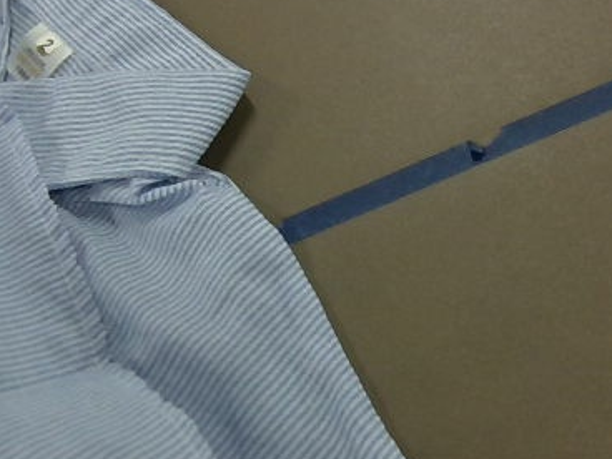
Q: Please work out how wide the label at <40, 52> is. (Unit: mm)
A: 24 millimetres
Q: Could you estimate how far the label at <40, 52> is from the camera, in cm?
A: 31.1 centimetres
